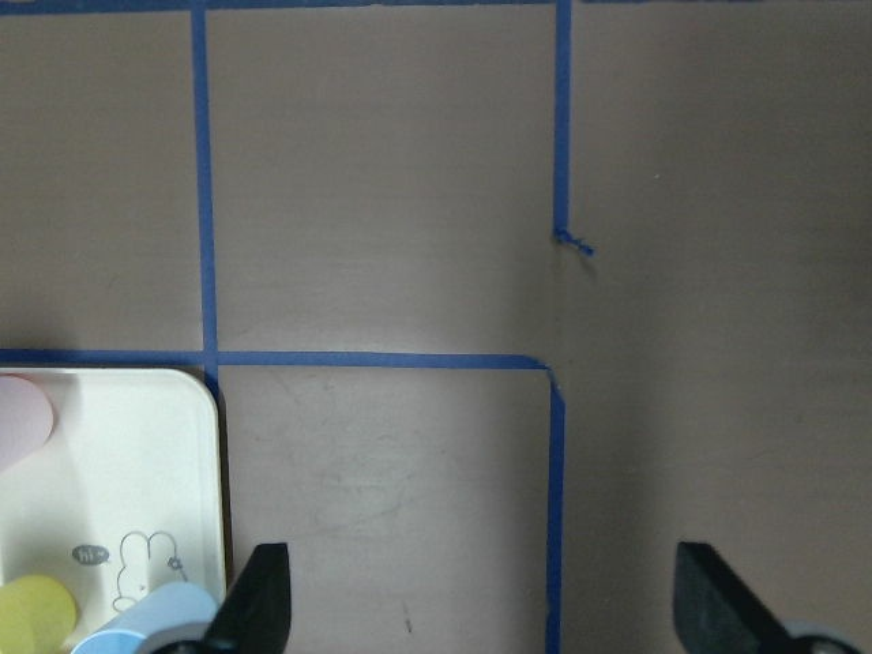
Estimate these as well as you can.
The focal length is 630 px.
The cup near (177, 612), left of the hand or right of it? left
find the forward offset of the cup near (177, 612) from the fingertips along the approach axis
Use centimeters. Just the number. 24
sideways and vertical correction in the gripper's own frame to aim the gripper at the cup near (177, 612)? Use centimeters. left by 19 and down by 16
